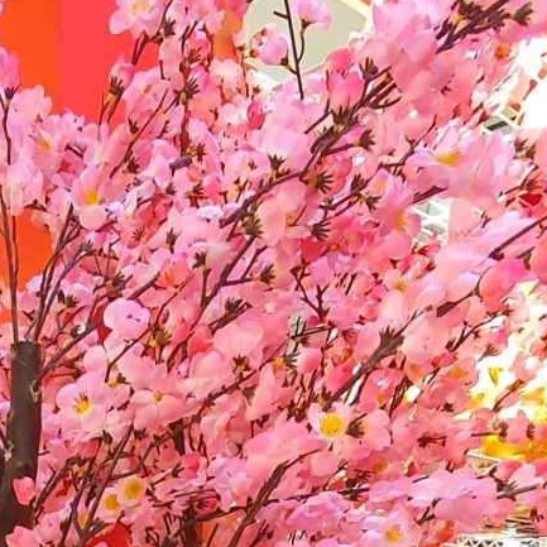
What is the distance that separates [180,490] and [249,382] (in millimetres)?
81

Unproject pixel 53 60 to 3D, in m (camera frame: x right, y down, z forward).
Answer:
(-0.20, -0.20, 0.93)

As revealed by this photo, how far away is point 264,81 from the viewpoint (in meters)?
0.96

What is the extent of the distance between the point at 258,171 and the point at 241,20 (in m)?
0.41

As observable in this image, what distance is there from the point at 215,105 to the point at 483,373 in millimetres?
491

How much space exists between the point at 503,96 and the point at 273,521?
499 millimetres

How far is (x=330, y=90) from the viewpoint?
511 mm

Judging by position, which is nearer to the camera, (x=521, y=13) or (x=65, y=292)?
(x=521, y=13)

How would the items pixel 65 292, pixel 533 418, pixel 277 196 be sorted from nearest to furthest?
pixel 277 196 < pixel 65 292 < pixel 533 418

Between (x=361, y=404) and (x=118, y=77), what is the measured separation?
25 cm

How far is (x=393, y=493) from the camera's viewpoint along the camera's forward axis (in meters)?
0.54

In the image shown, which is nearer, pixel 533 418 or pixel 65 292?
pixel 65 292

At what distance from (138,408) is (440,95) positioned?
242 mm

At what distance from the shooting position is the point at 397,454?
649mm

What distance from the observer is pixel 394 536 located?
0.53 meters

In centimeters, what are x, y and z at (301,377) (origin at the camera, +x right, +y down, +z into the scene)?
(2, 7, 65)

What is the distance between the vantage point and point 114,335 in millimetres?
526

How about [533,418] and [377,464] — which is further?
[533,418]

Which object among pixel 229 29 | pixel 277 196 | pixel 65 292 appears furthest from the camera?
pixel 229 29

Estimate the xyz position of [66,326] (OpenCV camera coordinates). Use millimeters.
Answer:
(-135, 35, 647)

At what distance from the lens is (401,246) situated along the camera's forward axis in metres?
0.59

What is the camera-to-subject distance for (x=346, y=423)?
532 mm

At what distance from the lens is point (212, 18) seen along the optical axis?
0.68 meters
